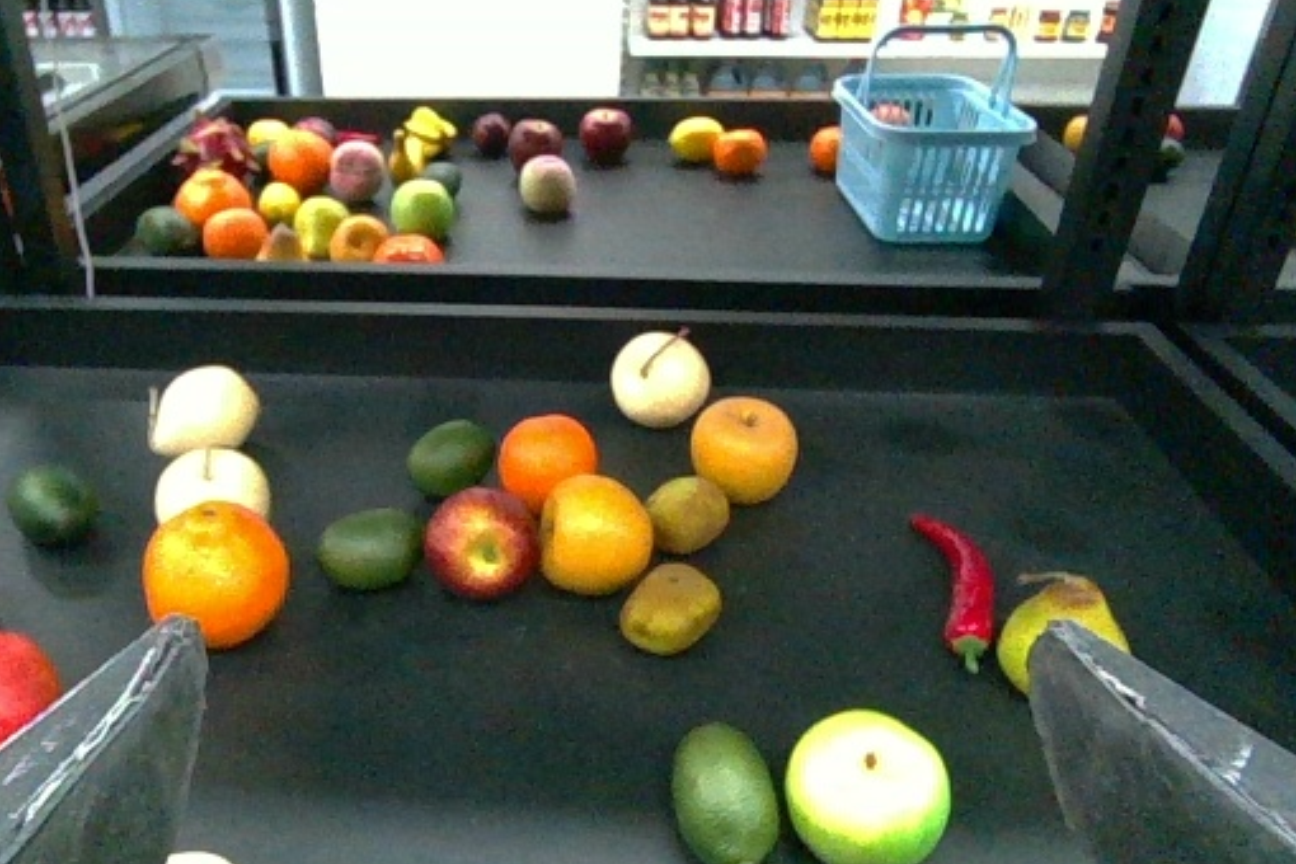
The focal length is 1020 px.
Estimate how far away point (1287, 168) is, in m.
0.89
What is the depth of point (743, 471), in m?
0.80
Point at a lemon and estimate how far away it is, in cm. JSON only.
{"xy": [692, 138], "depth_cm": 170.0}
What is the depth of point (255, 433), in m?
0.92
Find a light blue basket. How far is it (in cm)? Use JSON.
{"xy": [923, 181], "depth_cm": 132.9}
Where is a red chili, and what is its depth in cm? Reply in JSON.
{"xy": [969, 631], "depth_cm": 65.7}
